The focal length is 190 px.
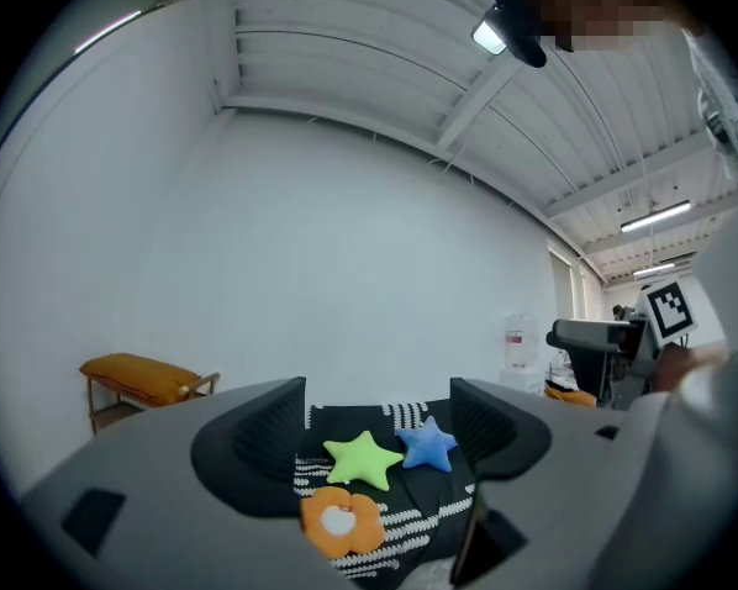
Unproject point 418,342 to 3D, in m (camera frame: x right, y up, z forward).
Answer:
(0.324, -0.312, 1.174)

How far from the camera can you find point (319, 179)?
45.53 inches

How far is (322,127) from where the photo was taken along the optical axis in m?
1.235

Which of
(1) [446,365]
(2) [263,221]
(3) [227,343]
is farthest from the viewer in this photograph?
(1) [446,365]

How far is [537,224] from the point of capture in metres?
1.987

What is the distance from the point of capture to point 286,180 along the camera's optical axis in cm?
109.0

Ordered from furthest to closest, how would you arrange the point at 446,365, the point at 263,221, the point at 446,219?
the point at 446,219 → the point at 446,365 → the point at 263,221

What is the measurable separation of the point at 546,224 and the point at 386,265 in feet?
8.304

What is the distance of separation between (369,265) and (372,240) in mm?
183

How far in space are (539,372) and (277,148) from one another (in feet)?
8.873

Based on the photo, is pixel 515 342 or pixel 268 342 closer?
pixel 268 342

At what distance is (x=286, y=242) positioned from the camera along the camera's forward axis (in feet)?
3.405

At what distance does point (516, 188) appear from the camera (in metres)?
1.619

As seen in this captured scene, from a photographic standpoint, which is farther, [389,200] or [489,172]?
[489,172]

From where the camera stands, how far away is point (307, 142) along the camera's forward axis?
117.6 centimetres

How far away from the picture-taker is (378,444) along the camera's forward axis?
0.891m

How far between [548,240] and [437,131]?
2.304 meters

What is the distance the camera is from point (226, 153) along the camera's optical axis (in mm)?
978

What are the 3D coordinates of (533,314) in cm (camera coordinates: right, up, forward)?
(178.8, -21.8, 161.6)

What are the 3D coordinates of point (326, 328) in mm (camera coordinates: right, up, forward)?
(-239, -191, 1030)

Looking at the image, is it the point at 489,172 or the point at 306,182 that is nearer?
the point at 306,182

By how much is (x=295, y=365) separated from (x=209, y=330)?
51.8 cm

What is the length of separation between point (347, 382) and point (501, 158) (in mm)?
2400
